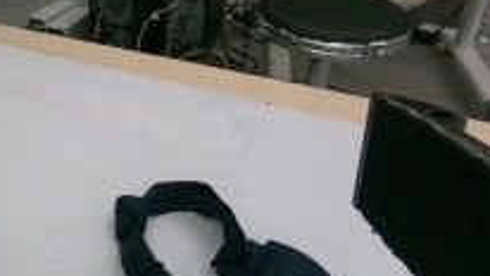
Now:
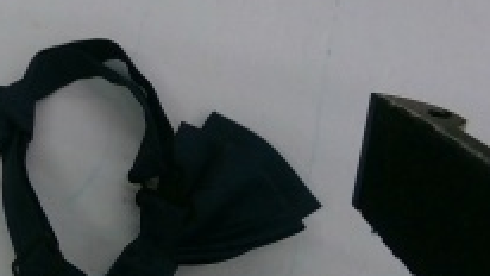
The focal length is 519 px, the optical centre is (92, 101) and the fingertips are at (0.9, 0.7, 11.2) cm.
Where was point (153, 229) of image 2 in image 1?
out of view
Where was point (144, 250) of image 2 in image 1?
out of view
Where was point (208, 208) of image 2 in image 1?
out of view
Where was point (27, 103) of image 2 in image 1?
[144, 211]
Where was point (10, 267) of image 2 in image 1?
out of view
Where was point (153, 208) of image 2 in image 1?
[232, 273]
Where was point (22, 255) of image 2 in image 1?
out of view
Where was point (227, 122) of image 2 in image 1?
[281, 245]
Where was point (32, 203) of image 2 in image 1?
[146, 252]
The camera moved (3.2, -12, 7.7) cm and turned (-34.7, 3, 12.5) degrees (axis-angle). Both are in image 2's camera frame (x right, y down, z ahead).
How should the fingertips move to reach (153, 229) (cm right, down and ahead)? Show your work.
In image 1: out of view, so can't triangulate
Estimated depth: about 16.6 cm
Right of the camera = (x - centre x) * depth / focal length = (153 - 92) * 16.6 / 519 = 2.0 cm
Down from the camera = (y - centre y) * depth / focal length = (229 - 101) * 16.6 / 519 = 4.1 cm
From the fingertips = (right, down, depth) - fingertips = (2.0, 4.1, 16.6) - (0.9, 0.7, 11.2) = (1.1, 3.4, 5.4) cm
Between the fingers? no
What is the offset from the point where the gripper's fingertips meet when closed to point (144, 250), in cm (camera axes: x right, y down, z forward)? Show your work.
In image 1: out of view, so can't triangulate
Estimated depth: about 16.4 cm
Right of the camera = (x - centre x) * depth / focal length = (144 - 92) * 16.4 / 519 = 1.6 cm
Down from the camera = (y - centre y) * depth / focal length = (250 - 101) * 16.4 / 519 = 4.7 cm
From the fingertips = (right, down, depth) - fingertips = (1.6, 4.7, 16.4) - (0.9, 0.7, 11.2) = (0.7, 4.0, 5.2) cm
Between the fingers? no
